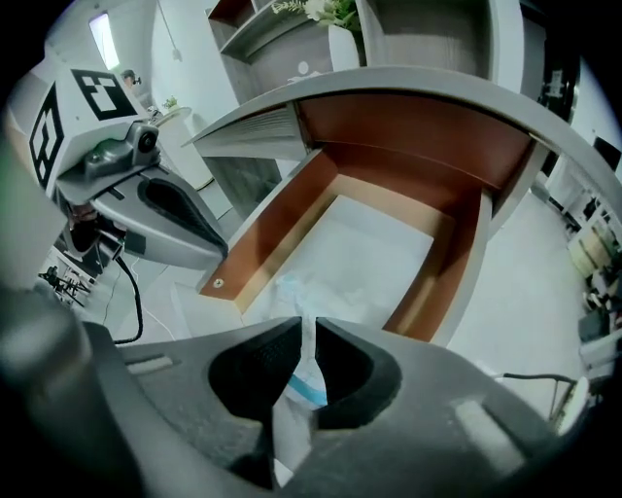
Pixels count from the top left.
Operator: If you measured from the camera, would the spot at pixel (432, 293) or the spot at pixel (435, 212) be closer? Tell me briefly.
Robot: Looks like the spot at pixel (432, 293).
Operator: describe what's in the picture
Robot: A gripper holds a thin white item with a blue stripe in front of an open drawer, with a second gripper carrying a marker cube on the left and shelves behind.
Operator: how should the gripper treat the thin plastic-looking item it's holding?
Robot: grip gently, avoid tearing it
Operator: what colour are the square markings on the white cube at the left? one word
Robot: Black
